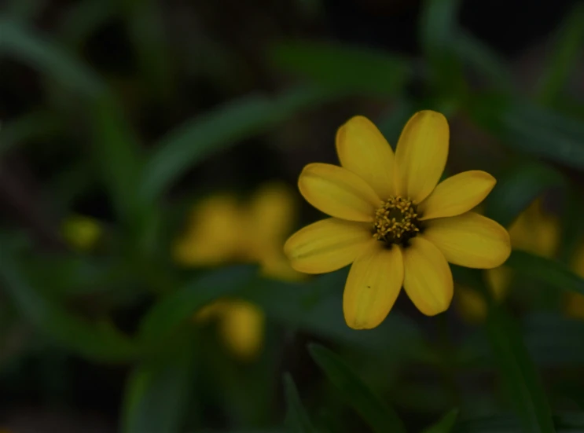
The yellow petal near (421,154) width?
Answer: roughly 7 mm
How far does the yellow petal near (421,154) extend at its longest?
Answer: roughly 13 mm
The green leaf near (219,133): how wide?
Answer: roughly 9 mm
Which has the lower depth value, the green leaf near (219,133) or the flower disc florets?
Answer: the flower disc florets
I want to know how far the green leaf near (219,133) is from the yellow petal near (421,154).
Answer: roughly 83 mm
